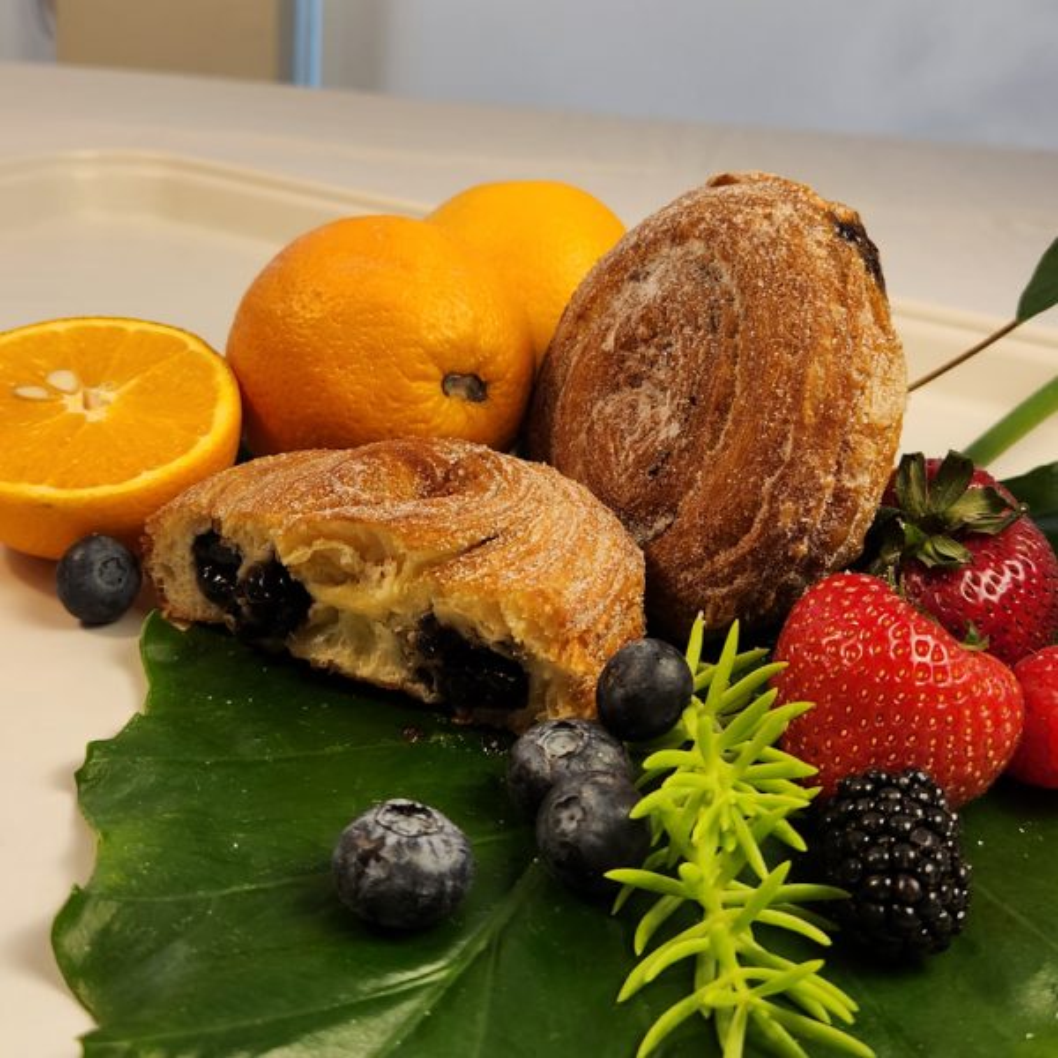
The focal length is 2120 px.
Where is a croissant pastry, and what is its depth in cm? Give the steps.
Position in the image: (409, 573)
Edge pixels: (149, 528), (642, 612)
Size in pixels = sqrt((642 - 149)^2 + (612 - 528)^2) = 500 px
True size ≈ 8.8 cm
Distance = focal length * true size / size in pixels = 2120 * 8.8 / 500 = 37.3 cm
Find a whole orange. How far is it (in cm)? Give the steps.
Position in the image: (379, 339)
Edge pixels: (228, 339), (531, 346)
Size in pixels = sqrt((531 - 228)^2 + (346 - 339)^2) = 303 px
True size ≈ 6.0 cm
Distance = focal length * true size / size in pixels = 2120 * 6.0 / 303 = 42.0 cm
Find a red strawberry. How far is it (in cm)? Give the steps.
Position in the image: (893, 690)
Edge pixels: (783, 626), (1009, 759)
Size in pixels = sqrt((1009 - 783)^2 + (759 - 626)^2) = 262 px
True size ≈ 4.2 cm
Distance = focal length * true size / size in pixels = 2120 * 4.2 / 262 = 34.0 cm
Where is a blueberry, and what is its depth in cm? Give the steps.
Position in the image: (402, 866)
Edge pixels: (332, 864), (473, 866)
Size in pixels = sqrt((473 - 332)^2 + (866 - 864)^2) = 141 px
True size ≈ 2.1 cm
Distance = focal length * true size / size in pixels = 2120 * 2.1 / 141 = 31.6 cm
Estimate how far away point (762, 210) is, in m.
0.390
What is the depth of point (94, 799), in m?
0.340
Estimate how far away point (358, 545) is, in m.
0.374
